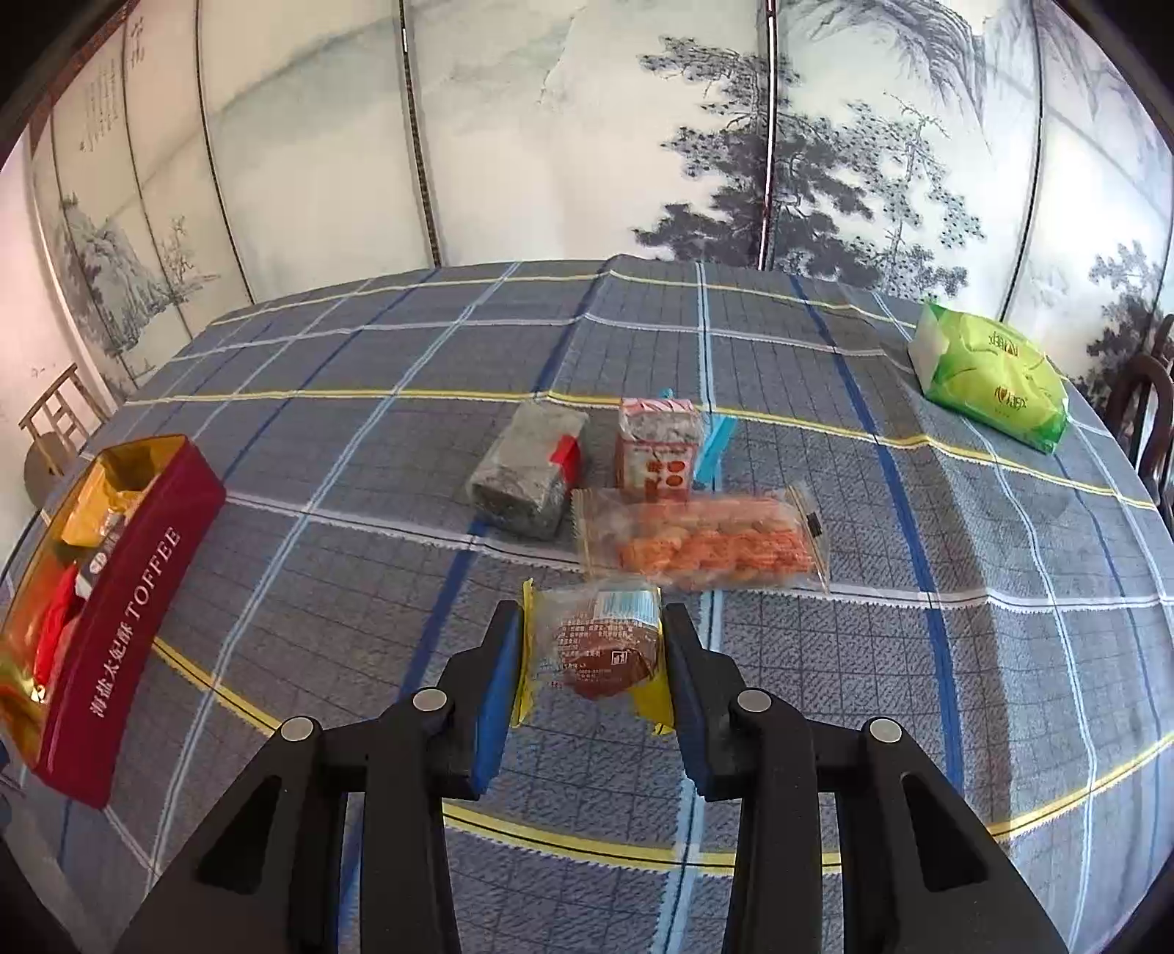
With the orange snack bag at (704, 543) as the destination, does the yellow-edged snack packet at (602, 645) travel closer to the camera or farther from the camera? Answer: Farther
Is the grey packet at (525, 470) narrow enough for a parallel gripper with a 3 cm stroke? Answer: No
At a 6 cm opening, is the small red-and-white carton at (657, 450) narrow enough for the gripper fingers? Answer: Yes
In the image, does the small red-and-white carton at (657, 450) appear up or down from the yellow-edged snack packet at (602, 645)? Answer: Up
